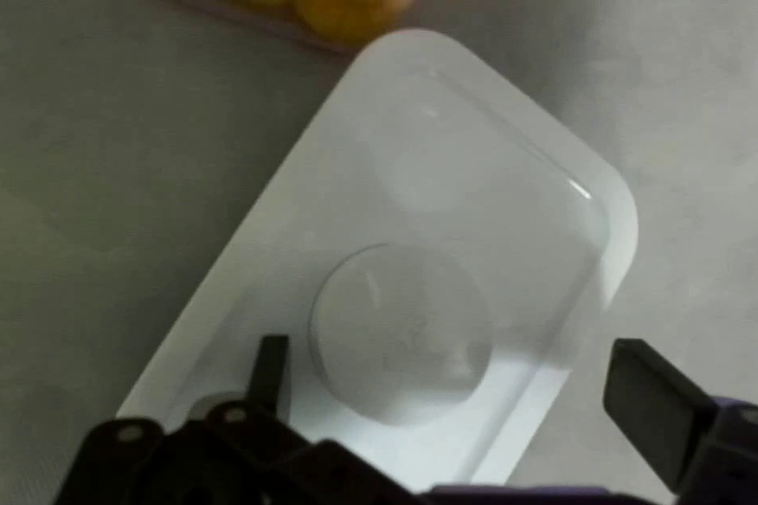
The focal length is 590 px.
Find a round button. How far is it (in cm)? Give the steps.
Position in the image: (403, 333)
Opposite edges: (356, 253), (443, 410)
Size in the image = √((443 − 356)² + (410 − 253)²) = 179 px
Physical size ≈ 5.8 cm
Depth = focal length × physical size / size in the image = 590 × 5.8 / 179 = 19.1 cm
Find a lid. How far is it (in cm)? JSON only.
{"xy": [472, 167], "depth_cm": 18.6}
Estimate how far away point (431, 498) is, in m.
0.10
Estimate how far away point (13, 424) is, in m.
0.17
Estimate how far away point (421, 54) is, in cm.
17.5
